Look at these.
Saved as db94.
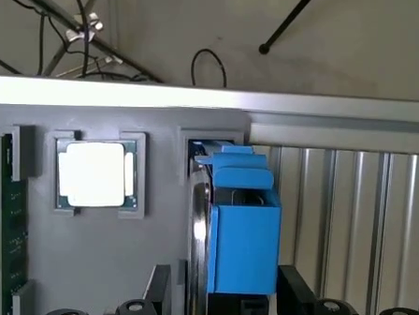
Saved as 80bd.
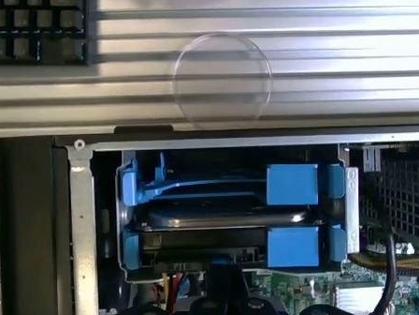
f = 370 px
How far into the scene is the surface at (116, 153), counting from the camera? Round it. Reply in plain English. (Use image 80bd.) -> The range from the camera to the surface at (116, 153) is 19 cm.
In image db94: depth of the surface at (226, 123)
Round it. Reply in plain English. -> From the lens, the surface at (226, 123) is about 26 cm away.
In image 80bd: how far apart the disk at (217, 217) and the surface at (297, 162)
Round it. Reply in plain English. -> The estimated distance from the surface at (297, 162) to the disk at (217, 217) is 5 cm.
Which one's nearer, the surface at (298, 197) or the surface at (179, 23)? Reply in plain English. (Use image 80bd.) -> Comparing how far the surface at (298, 197) and the surface at (179, 23) are from the camera, the nearer is the surface at (298, 197).
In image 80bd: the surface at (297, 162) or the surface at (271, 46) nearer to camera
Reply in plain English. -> Out of the surface at (297, 162) and the surface at (271, 46), closest to the camera is the surface at (297, 162).
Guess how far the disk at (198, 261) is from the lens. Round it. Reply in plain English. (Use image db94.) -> Looking through the camera, the disk at (198, 261) is about 11 cm away.
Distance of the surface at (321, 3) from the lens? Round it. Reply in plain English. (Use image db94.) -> The depth of the surface at (321, 3) is 106 cm.
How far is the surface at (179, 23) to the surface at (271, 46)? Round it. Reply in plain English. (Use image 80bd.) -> Between the surface at (179, 23) and the surface at (271, 46), the distance is 9 cm.
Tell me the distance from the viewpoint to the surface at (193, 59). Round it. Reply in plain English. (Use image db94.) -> Looking through the camera, the surface at (193, 59) is about 105 cm away.
